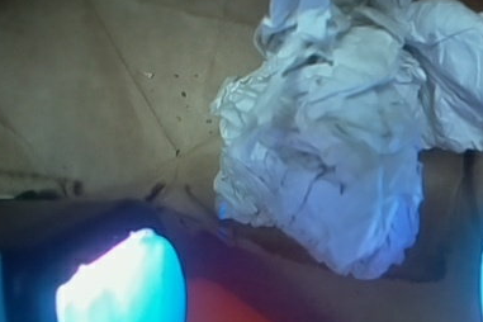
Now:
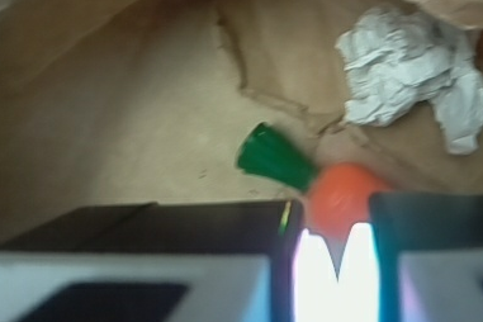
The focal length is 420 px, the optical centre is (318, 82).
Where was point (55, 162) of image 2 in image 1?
out of view
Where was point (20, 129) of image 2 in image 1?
out of view
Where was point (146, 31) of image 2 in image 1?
out of view
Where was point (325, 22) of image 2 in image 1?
[100, 23]
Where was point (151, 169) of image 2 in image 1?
out of view
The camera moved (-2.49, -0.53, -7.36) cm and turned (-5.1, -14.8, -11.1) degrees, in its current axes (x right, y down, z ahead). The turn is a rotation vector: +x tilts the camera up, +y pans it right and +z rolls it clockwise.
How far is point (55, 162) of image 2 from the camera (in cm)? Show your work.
In image 1: out of view, so can't triangulate
Depth by eye ≈ 16.2 cm
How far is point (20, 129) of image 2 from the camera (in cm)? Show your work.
In image 1: out of view, so can't triangulate
Depth by eye ≈ 15.0 cm
